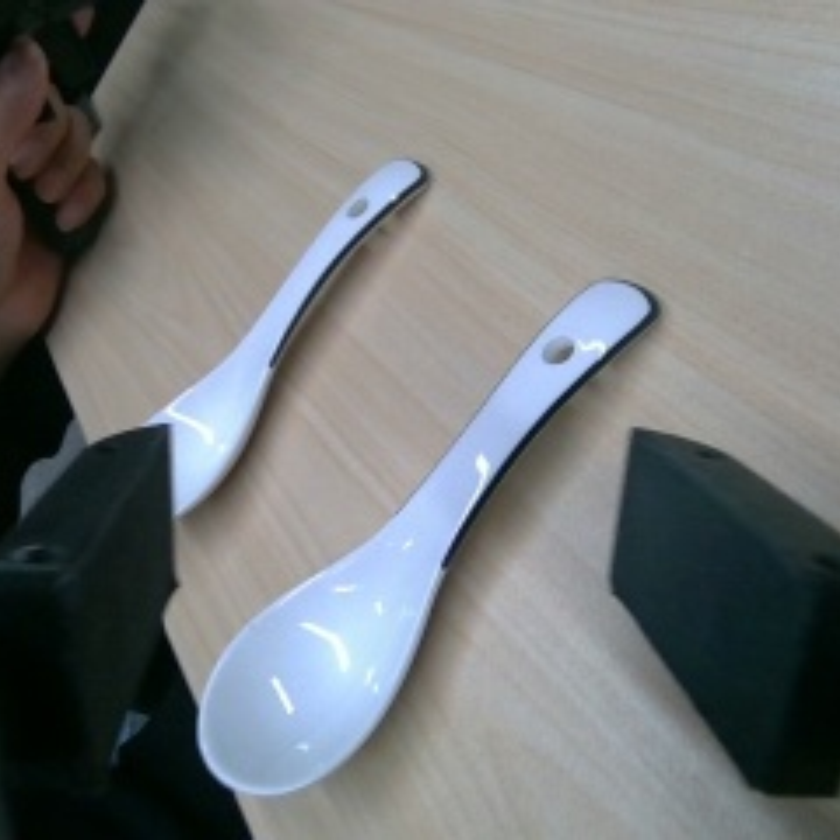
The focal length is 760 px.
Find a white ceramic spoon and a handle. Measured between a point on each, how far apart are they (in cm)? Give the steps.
White ceramic spoon: at (211, 414), depth ≈ 22.6 cm
Handle: at (603, 320), depth ≈ 15.2 cm
Offset across the image ≈ 9.1 cm
Depth offset = 22.6 - 15.2 = 7.4 cm
Total distance = √(offset across the image² + depth offset²) = √(9.1² + 7.4²) = 11.7 cm
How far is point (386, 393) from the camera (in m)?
0.20
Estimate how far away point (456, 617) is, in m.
0.16
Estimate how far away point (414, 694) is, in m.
0.16
